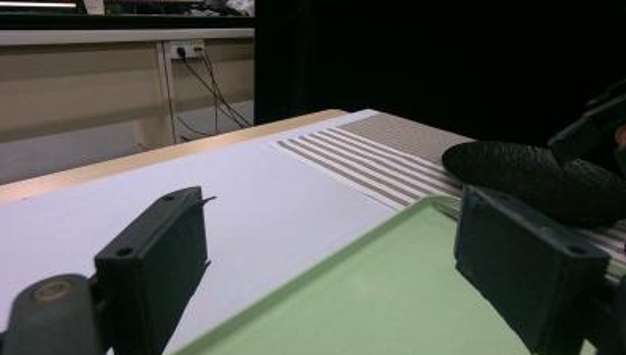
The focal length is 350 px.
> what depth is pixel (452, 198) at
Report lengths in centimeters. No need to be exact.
I'd estimate 38 centimeters.
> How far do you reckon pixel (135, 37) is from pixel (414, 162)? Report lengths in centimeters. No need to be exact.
That's roughly 128 centimeters.
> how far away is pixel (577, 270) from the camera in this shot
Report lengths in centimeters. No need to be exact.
The depth is 6 centimeters.
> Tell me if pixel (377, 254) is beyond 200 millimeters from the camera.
Yes.
